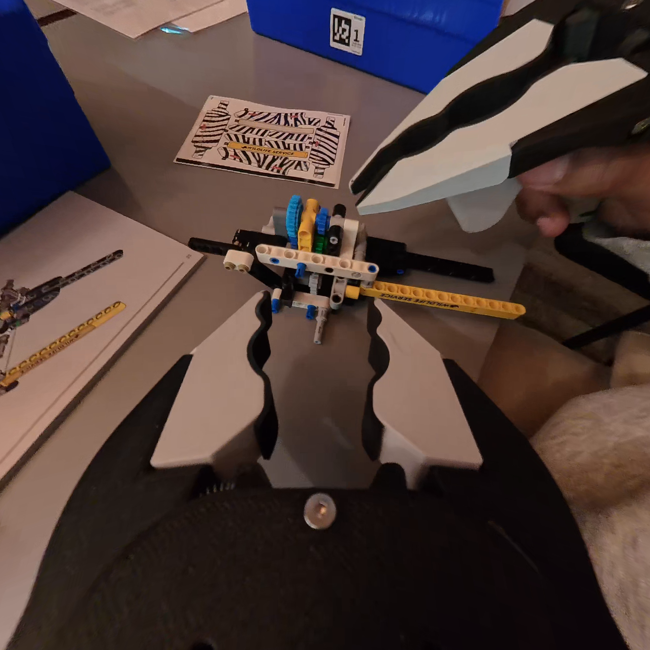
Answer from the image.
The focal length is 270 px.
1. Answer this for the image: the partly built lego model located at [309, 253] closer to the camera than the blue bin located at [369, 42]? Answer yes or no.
yes
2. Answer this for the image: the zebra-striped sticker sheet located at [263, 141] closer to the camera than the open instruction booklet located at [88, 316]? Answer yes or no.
no
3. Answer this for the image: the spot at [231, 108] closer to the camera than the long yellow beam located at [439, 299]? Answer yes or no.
no
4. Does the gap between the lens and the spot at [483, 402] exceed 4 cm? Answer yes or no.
yes
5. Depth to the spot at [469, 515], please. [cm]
Close to 5.0 cm.
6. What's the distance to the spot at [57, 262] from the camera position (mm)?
Around 187 mm.
